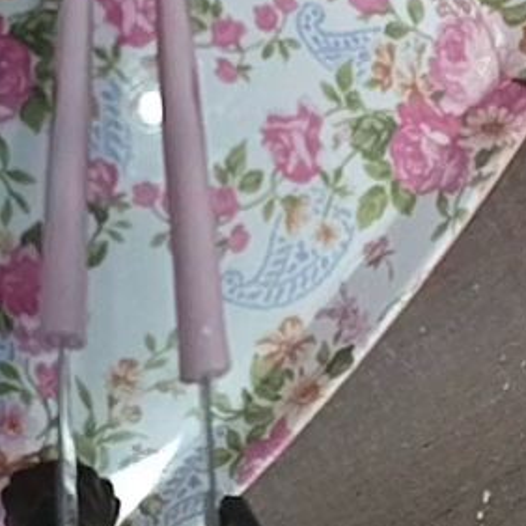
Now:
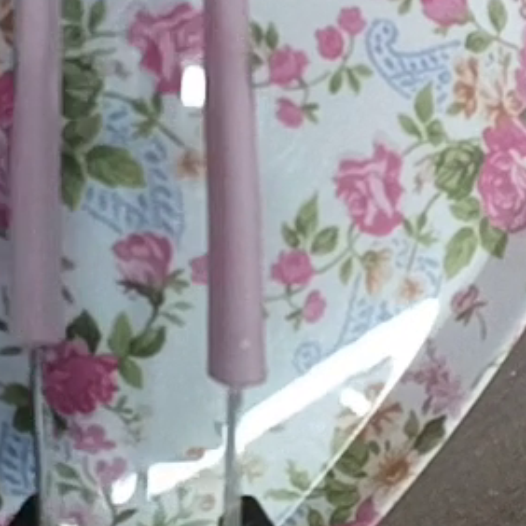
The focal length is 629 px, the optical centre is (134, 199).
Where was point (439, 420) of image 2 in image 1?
[348, 349]
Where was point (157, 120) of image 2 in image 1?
[114, 65]
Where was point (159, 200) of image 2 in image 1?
[110, 132]
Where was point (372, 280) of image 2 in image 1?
[291, 221]
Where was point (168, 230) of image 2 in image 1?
[116, 158]
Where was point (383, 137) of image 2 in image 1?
[306, 99]
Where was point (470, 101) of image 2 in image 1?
[387, 79]
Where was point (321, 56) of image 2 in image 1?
[257, 28]
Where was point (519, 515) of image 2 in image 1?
[431, 472]
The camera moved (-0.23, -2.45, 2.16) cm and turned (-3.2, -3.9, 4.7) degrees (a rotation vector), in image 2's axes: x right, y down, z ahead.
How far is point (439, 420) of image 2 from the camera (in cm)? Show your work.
Same point in image 1: (348, 349)
Lens distortion: too large to triangulate
Estimated depth ~ 12.2 cm
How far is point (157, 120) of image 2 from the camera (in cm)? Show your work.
Same point in image 1: (114, 65)
Lens distortion: small
With the camera's turn undone = (114, 65) rotated by (3.2, 3.9, -4.7) degrees = (144, 28)
Shift in y = 28 - 120 = -92 px
Pixels from centre = 28 - 199 = -171 px
Depth = (focal length * move down - pixels from centre * move ahead) / shift = (629 * (-2.45) - (-171) * 2.16) / (-92) = (-1541.05 - (-369.36)) / (-92) = -1171.69 / (-92) = 12.7 cm
